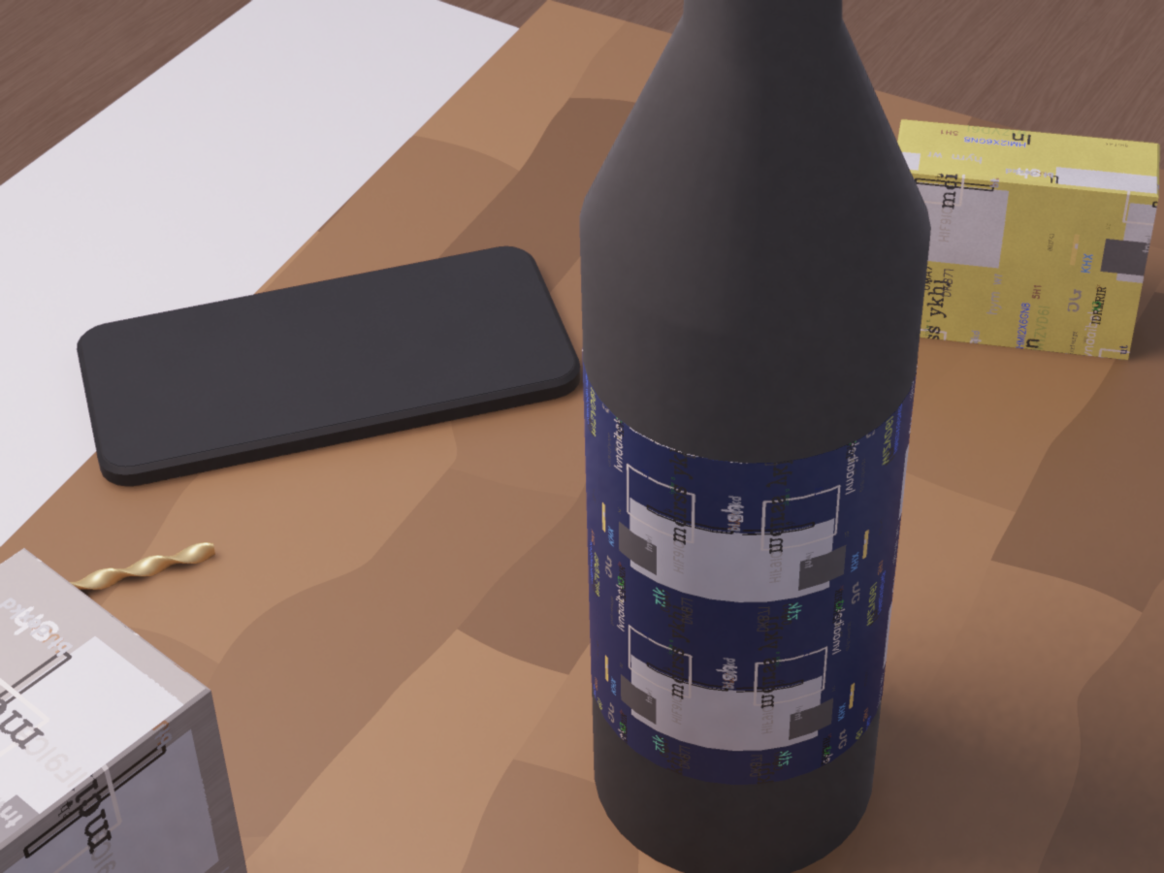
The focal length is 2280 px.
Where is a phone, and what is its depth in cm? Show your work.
Pixel: (322, 365)
Endpoints: (88, 410), (558, 316)
Apparent size = sqrt((558 - 88)**2 + (410 - 316)**2) = 479 px
Actual size ~ 15.4 cm
Depth = focal length * actual size / apparent size = 2280 * 15.4 / 479 = 73.3 cm
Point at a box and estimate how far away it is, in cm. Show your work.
Pixel: (1033, 236)
Endpoints: (1011, 347), (1031, 132)
Apparent size = sqrt((1031 - 1011)**2 + (347 - 132)**2) = 216 px
Actual size ~ 7.1 cm
Depth = focal length * actual size / apparent size = 2280 * 7.1 / 216 = 74.9 cm
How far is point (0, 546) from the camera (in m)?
0.688
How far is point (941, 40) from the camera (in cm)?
222.4
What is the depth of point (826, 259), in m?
0.463
